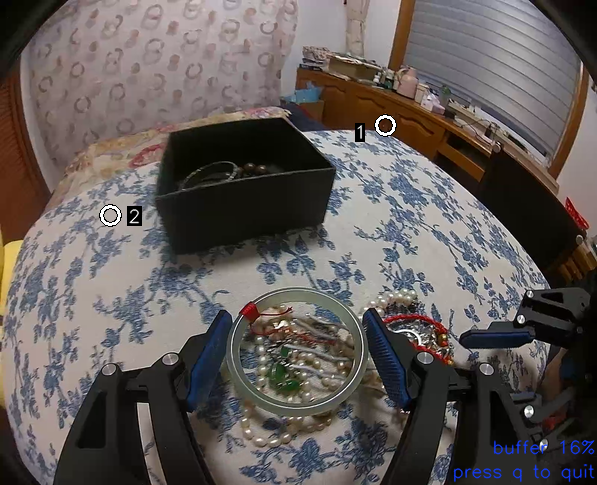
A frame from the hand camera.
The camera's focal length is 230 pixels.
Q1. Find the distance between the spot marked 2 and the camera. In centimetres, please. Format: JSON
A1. {"result_cm": 18}

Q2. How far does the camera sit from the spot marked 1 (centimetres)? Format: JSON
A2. {"result_cm": 125}

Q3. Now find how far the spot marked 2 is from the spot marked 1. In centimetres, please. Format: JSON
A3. {"result_cm": 154}

